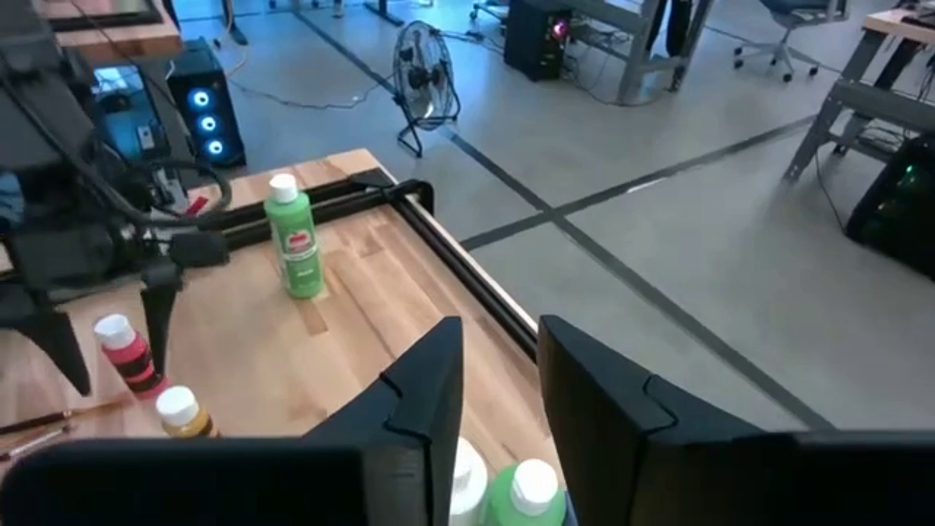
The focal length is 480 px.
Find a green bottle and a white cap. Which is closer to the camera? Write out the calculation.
Green bottle: at (287, 206), depth ≈ 53.1 cm
White cap: at (533, 490), depth ≈ 28.8 cm
Compare the depths: 28.8 < 53.1
Closer: white cap
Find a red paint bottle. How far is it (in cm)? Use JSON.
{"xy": [124, 348], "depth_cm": 45.0}
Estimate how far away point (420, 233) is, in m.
0.734
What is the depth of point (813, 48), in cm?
405.2
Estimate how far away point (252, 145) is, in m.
2.624
